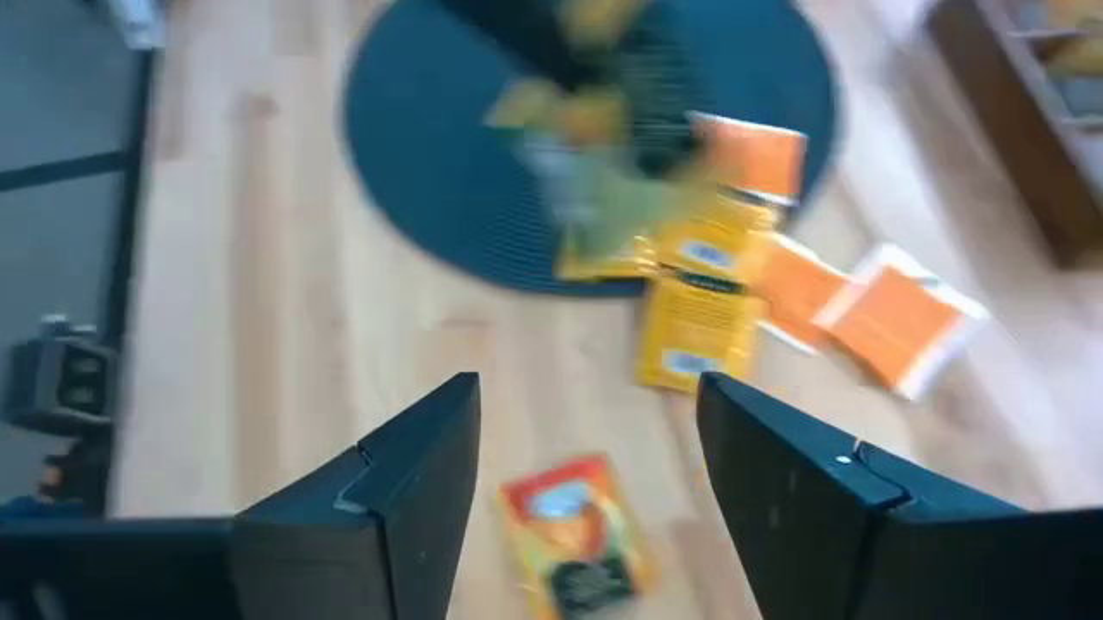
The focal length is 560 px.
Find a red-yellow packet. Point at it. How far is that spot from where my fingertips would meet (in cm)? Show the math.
Where the fingertips would meet: at (602, 400), depth ≈ 10.9 cm
Red-yellow packet: at (578, 529), depth ≈ 29.9 cm
Ahead = object depth - fingertip depth = 29.9 - 10.9 = 19.0 cm
Right of the fingertips ≈ 0.6 cm
Down from the fingertips ≈ 10.1 cm
Total distance = √(ahead² + right² + down²) = √(19.0² + 0.6² + 10.1²) = 21.5 cm
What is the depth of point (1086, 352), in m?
0.332
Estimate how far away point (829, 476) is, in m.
0.067
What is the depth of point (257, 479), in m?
0.317
